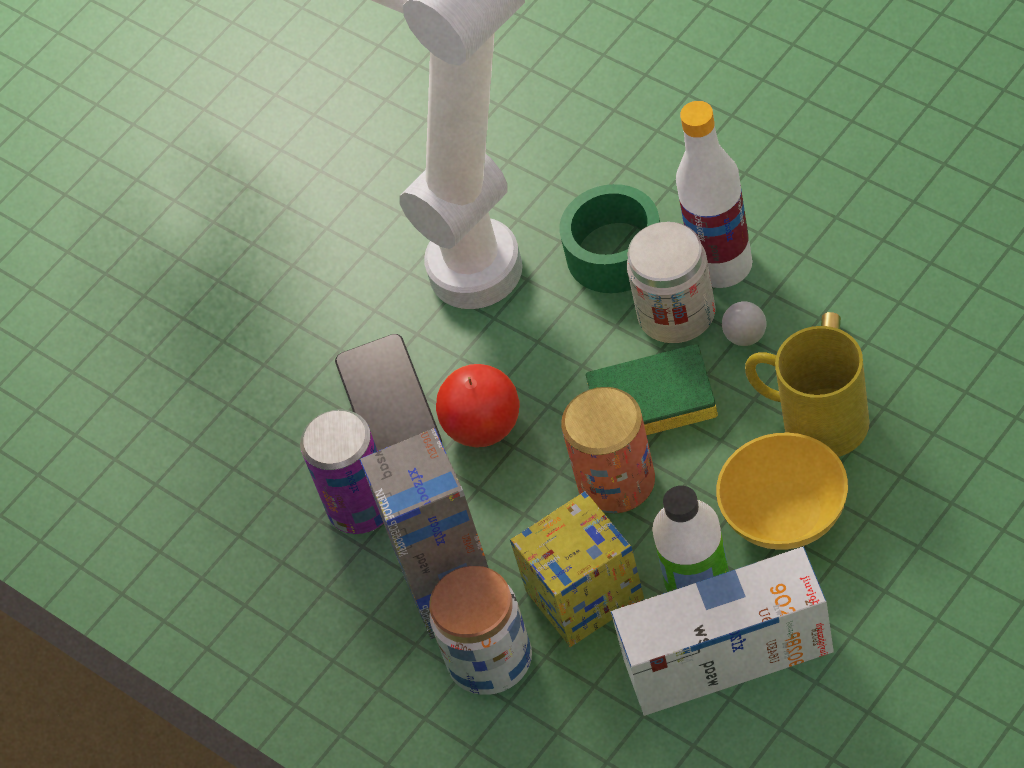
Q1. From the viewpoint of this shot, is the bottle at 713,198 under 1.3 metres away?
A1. no

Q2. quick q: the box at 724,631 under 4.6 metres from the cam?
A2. yes

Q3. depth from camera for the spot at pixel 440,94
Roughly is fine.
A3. 2.5 metres

